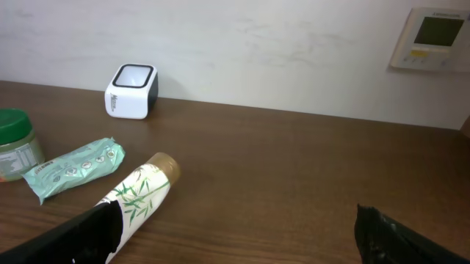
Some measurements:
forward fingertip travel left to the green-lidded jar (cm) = 20
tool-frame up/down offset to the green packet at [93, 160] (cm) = down by 11
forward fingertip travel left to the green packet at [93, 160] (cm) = 21
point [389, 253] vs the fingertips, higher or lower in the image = lower
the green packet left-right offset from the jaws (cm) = left by 20
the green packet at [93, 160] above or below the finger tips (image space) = above
